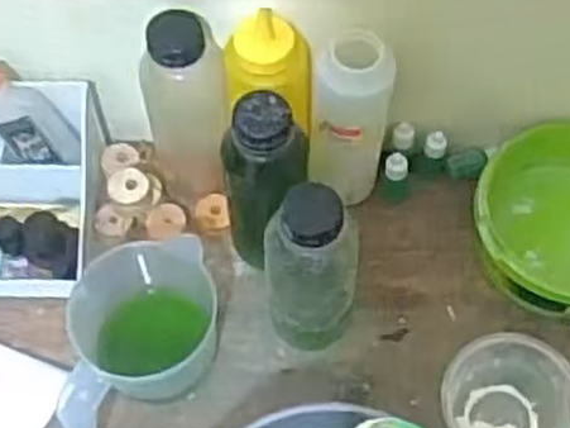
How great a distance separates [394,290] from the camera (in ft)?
2.52

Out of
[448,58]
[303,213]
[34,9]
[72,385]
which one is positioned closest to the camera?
[303,213]

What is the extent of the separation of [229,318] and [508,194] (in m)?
0.26

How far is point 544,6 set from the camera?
0.78 m

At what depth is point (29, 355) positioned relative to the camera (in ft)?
2.46

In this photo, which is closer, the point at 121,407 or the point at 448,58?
the point at 121,407

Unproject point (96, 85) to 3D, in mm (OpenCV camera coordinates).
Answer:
(-153, -104, 774)

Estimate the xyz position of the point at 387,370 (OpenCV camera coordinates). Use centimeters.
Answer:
(8.0, 12.2, 72.0)

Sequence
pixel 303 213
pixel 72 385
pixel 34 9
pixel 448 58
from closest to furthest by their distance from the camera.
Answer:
pixel 303 213
pixel 72 385
pixel 34 9
pixel 448 58

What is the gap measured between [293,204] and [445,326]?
0.22 metres

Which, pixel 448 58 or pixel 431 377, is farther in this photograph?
pixel 448 58

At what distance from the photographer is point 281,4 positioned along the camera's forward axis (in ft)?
2.34

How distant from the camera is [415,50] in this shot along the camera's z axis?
80.5 cm

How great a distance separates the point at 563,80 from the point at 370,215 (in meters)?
0.21

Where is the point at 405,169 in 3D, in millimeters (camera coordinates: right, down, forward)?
(101, -38, 771)

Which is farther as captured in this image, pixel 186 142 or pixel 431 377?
pixel 186 142

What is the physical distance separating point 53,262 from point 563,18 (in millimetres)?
463

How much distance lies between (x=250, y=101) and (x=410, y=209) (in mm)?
231

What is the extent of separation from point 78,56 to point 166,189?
0.425 feet

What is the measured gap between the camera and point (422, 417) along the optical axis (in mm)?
705

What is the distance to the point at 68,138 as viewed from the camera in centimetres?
76.1

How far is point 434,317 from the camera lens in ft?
2.47

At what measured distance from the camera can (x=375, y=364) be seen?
73.0cm
